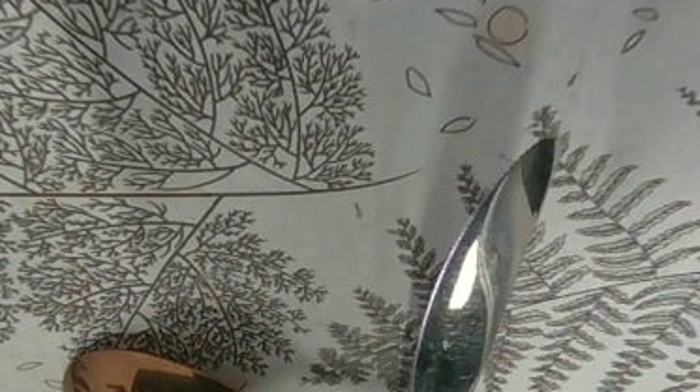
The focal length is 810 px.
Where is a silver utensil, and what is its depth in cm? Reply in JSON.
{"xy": [475, 282], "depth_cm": 18.4}
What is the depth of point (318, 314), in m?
0.19
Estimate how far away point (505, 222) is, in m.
0.18
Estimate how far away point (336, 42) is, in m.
0.14
